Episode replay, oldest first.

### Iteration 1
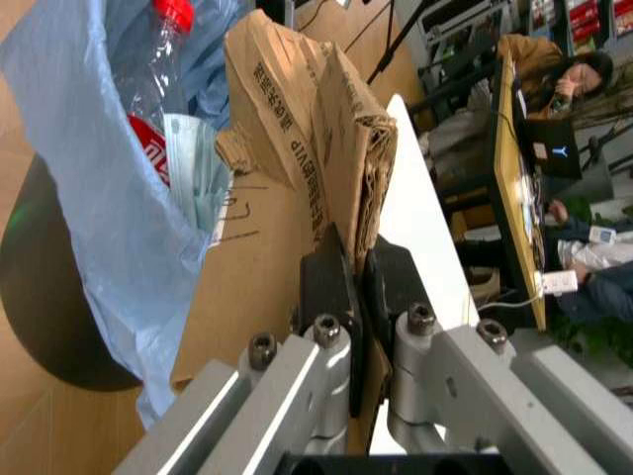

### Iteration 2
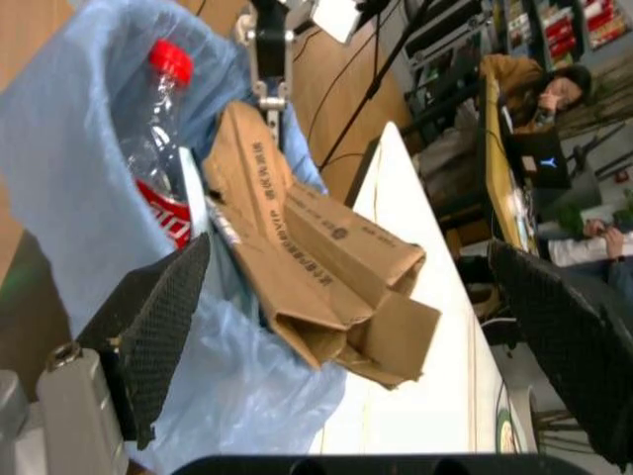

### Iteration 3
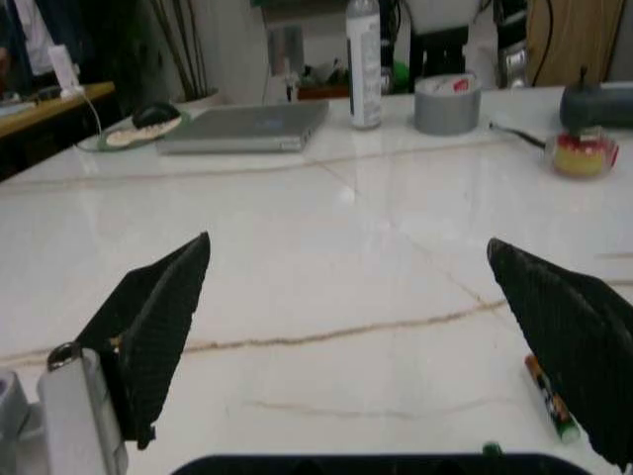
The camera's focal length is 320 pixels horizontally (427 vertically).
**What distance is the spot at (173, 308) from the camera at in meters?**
It's about 0.090 metres away.

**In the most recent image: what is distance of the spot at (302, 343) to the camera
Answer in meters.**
About 0.252 metres from the camera.

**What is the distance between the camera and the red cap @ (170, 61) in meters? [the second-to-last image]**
Approximately 0.236 metres.

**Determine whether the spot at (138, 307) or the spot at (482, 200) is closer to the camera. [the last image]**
Should be the spot at (138, 307).

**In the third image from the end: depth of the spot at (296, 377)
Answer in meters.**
0.068 metres or so.

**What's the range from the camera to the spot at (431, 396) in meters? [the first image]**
The spot at (431, 396) sits about 0.082 metres away.

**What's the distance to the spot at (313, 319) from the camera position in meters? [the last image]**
I'd say 0.269 metres.

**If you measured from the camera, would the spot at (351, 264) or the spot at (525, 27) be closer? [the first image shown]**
The spot at (351, 264) is the nearer one.

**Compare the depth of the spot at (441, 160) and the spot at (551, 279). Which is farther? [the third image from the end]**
The more distant is the spot at (441, 160).

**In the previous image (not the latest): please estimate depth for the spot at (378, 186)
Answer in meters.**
It's roughly 0.524 metres from the lens.

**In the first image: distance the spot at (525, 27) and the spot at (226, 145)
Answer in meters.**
~3.287 metres

